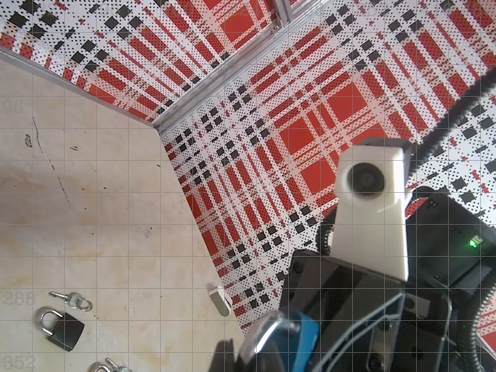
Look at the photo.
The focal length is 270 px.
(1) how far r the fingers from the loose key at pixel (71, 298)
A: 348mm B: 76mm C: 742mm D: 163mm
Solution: A
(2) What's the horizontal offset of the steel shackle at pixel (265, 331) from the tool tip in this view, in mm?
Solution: Right 7mm
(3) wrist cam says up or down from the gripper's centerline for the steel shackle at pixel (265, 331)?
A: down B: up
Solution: B
